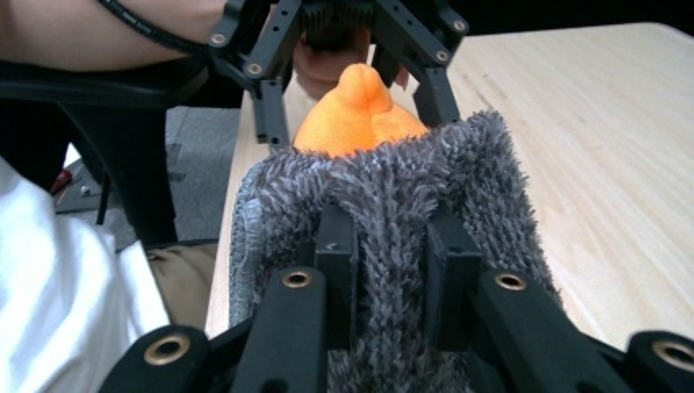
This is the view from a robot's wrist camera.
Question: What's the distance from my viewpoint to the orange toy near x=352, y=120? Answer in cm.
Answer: 13.6 centimetres

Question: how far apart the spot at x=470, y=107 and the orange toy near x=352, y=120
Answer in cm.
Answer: 28.1 centimetres

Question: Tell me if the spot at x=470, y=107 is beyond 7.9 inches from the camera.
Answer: Yes

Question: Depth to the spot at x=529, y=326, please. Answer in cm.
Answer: 5.6 centimetres

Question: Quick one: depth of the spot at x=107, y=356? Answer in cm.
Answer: 25.0 centimetres

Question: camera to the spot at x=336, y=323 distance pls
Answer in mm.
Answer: 74 millimetres

